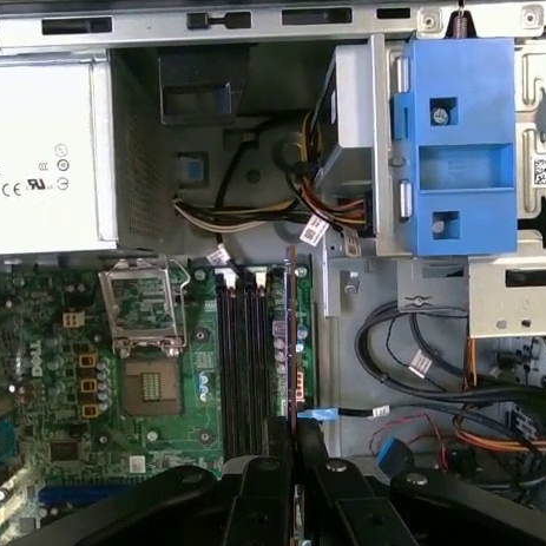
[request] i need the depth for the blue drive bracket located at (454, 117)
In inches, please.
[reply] The blue drive bracket located at (454, 117) lies at roughly 7.0in from the camera.
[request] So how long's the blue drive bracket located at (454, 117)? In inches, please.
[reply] Lengthwise, the blue drive bracket located at (454, 117) comes in at around 3.2in.
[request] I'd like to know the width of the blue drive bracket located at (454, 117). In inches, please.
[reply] The breadth of the blue drive bracket located at (454, 117) is about 1.7in.
